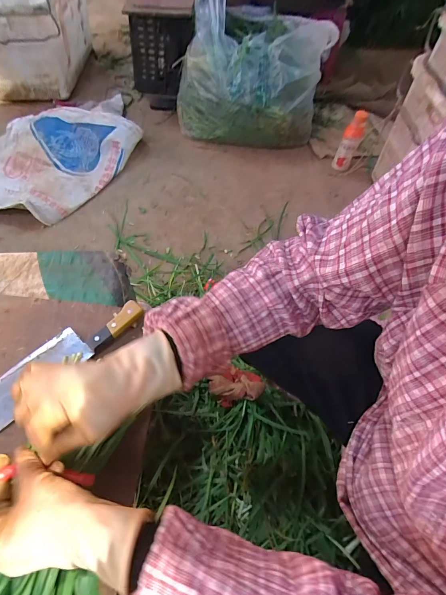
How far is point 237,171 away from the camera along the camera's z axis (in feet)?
4.361

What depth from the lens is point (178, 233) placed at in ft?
3.679

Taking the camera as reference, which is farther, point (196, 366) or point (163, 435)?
point (163, 435)

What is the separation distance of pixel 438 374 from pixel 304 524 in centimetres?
34.2

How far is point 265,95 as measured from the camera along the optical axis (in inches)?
49.24

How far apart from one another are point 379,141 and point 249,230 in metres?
0.587

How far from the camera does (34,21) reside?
1.280 meters

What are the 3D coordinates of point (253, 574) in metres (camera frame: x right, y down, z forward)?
(0.023, 0.213, 0.219)

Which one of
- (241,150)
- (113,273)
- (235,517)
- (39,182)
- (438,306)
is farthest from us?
(241,150)

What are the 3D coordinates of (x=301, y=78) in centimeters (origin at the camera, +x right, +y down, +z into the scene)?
(26.0, -75.4, 128.2)

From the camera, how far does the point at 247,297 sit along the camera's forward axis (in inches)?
13.50

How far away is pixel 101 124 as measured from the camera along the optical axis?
1262mm

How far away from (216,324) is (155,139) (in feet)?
4.232

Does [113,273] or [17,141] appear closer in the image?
[113,273]

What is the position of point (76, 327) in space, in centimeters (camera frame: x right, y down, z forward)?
(-23.5, 5.0, 47.1)

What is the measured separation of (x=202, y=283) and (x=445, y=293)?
2.612ft

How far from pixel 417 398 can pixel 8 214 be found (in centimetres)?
129.9

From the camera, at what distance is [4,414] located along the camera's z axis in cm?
37.9

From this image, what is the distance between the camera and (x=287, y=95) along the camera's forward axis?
126.7cm

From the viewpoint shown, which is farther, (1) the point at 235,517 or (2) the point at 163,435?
(2) the point at 163,435

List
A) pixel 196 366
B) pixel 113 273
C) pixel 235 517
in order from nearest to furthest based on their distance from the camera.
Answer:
pixel 196 366, pixel 235 517, pixel 113 273

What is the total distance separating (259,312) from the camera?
34.3cm

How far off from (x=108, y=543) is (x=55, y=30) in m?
1.775
